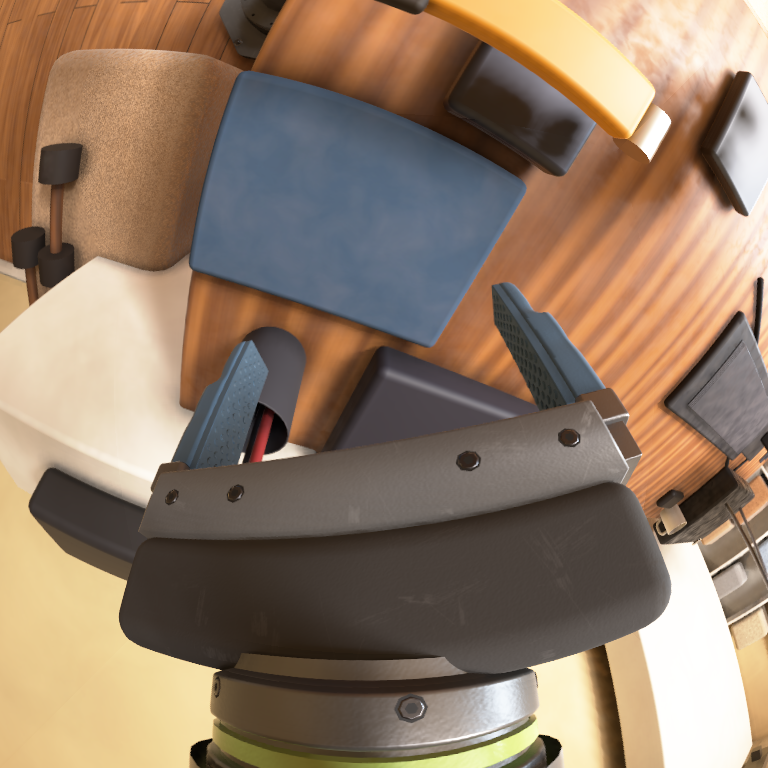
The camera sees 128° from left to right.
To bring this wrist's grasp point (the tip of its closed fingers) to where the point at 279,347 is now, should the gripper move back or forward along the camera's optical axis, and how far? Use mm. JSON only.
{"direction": "forward", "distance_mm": 225}

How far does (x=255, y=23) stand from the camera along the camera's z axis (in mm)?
489

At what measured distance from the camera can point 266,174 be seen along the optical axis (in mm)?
264

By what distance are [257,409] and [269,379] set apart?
9.4 cm

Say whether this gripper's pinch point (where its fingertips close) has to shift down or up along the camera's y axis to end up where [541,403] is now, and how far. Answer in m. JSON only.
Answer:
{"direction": "down", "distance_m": 0.031}

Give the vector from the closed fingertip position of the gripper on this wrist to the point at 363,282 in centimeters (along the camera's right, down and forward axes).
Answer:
(-1.5, -7.9, 18.9)

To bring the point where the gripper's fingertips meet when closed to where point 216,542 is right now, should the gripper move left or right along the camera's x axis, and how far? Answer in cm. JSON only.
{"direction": "left", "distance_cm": 2.9}

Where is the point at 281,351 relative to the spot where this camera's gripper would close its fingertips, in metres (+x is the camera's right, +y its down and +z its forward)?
(-0.110, -0.012, 0.222)

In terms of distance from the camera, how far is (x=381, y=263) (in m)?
0.329

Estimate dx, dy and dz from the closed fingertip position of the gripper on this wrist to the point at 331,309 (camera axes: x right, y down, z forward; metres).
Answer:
(-0.051, -0.055, 0.208)

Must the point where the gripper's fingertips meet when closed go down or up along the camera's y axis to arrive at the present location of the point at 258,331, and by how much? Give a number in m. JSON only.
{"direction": "up", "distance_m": 0.039}

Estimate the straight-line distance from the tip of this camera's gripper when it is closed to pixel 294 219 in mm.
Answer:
210

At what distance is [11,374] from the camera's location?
33.2 cm

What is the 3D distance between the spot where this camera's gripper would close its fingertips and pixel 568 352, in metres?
0.086

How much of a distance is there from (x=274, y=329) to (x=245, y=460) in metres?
0.163

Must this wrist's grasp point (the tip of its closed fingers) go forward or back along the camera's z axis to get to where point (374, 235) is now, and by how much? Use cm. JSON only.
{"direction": "forward", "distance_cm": 15.7}

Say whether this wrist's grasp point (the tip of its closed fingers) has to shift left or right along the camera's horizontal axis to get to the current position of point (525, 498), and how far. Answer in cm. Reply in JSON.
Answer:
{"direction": "right", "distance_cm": 3.0}

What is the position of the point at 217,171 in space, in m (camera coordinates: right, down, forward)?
(-0.157, -0.201, 0.255)

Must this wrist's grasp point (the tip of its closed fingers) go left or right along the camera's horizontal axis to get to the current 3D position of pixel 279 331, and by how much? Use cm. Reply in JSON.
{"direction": "left", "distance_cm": 12.0}

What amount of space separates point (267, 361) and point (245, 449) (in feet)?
0.338
